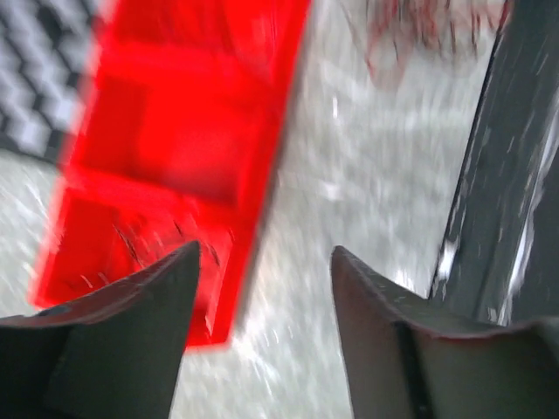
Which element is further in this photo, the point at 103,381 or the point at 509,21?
the point at 509,21

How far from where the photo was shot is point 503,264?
314 mm

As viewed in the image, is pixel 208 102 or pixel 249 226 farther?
pixel 208 102

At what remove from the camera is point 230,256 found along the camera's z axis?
0.32 m

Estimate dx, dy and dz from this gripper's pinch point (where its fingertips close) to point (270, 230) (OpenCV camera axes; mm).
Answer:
(-2, 2, 206)

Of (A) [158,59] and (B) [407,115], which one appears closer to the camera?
(A) [158,59]

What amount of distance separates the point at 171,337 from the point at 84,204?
27.1 cm

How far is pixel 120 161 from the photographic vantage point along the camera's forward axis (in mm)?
371

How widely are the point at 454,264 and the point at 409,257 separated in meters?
0.04

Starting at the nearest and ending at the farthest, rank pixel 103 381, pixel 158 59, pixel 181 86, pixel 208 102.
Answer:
1. pixel 103 381
2. pixel 158 59
3. pixel 181 86
4. pixel 208 102

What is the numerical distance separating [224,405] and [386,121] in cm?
33.5

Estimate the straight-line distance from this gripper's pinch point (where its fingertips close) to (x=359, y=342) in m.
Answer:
0.06

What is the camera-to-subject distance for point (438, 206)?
329 millimetres

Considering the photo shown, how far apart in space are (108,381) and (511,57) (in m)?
0.41

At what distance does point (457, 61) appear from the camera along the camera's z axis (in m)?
0.33

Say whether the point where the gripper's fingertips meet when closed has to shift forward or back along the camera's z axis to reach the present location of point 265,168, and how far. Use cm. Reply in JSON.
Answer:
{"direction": "forward", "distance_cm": 17.8}

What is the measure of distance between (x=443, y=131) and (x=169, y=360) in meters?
0.32

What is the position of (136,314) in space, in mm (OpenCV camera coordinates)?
(-36, 26, 85)

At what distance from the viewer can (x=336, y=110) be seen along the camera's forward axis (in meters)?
0.35

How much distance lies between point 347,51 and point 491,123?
0.16 meters

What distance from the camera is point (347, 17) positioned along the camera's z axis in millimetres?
356

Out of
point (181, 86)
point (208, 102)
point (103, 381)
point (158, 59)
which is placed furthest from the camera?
point (208, 102)

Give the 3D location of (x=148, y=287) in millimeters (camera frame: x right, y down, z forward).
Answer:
(-36, 21, 94)

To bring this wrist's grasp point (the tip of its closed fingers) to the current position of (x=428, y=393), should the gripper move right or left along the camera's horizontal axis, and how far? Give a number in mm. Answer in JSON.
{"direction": "right", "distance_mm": 32}

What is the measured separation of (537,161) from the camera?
1.030ft

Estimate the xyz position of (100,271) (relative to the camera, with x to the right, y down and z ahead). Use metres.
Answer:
(-0.196, 0.066, 0.375)

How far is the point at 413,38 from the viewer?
343 mm
